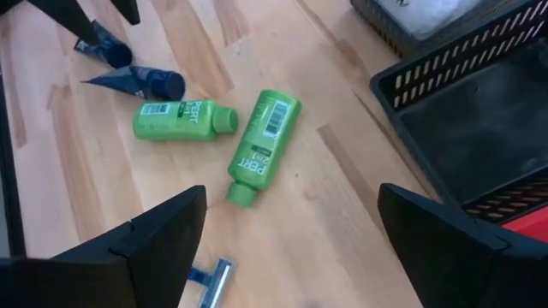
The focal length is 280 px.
**Seen from the wrist camera, is moving the green bottle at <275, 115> toward the black bin at <463, 94> a move to the right or to the left?
[A] left
[B] right**
[B] right

**Gripper should avoid the black bin at <463, 94>. Up or down in the image?
[A] up
[B] down**
[B] down

